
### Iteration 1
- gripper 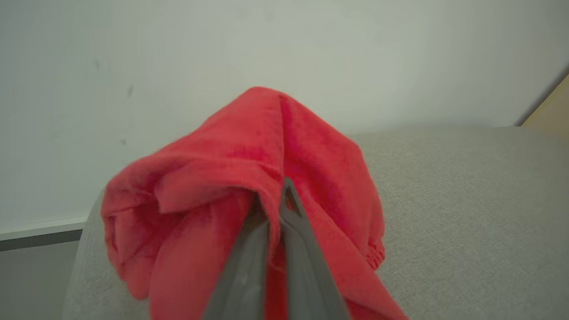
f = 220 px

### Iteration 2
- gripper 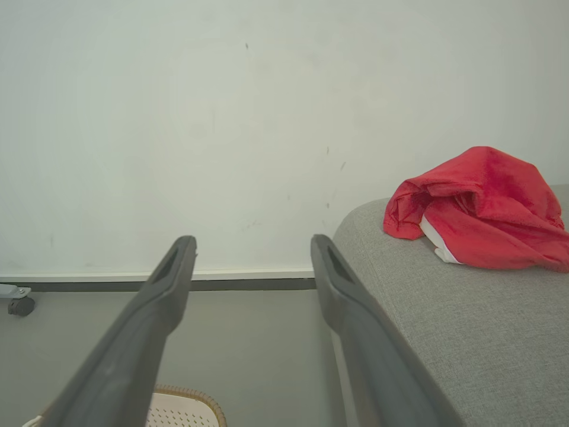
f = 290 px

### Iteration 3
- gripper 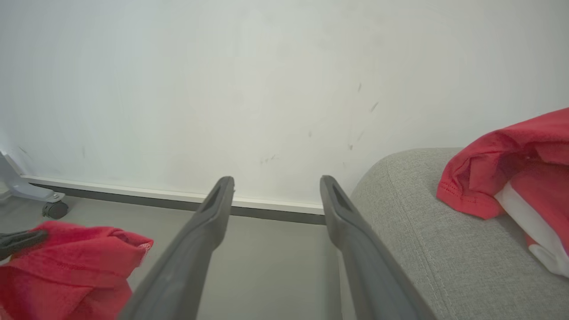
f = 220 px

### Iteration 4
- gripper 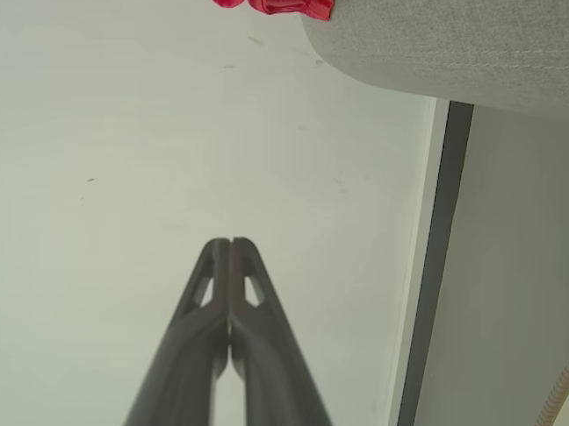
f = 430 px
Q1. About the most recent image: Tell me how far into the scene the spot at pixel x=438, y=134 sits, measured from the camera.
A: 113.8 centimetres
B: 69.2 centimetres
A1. B: 69.2 centimetres

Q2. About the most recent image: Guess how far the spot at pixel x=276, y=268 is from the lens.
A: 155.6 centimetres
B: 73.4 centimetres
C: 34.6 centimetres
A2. B: 73.4 centimetres

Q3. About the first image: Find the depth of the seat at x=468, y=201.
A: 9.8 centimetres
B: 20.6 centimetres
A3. B: 20.6 centimetres

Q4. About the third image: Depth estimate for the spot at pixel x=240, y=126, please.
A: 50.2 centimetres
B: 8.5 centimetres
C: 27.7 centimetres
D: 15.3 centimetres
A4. A: 50.2 centimetres

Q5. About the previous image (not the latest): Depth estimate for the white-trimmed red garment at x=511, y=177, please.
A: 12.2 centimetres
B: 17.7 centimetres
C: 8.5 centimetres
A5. B: 17.7 centimetres

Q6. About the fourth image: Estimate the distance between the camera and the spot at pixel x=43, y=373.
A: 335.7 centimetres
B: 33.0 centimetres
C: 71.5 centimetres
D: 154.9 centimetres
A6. C: 71.5 centimetres

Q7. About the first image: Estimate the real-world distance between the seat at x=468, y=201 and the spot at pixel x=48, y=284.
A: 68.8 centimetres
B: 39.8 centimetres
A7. A: 68.8 centimetres

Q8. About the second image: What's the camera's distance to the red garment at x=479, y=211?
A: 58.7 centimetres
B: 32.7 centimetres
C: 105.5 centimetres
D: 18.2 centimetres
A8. B: 32.7 centimetres

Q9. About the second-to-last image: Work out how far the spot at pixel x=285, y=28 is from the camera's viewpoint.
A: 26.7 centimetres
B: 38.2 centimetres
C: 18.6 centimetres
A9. B: 38.2 centimetres

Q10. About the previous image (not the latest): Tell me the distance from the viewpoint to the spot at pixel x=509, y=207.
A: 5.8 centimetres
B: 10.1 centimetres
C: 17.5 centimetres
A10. C: 17.5 centimetres

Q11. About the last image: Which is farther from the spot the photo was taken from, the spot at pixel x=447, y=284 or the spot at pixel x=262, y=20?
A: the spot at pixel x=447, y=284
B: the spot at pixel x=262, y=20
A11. A: the spot at pixel x=447, y=284

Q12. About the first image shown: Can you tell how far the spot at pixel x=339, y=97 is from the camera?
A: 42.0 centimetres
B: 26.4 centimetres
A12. A: 42.0 centimetres

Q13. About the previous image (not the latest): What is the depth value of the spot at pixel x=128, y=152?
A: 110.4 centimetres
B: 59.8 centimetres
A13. B: 59.8 centimetres

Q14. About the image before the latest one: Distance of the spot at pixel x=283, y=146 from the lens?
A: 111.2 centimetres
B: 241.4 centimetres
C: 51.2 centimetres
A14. C: 51.2 centimetres

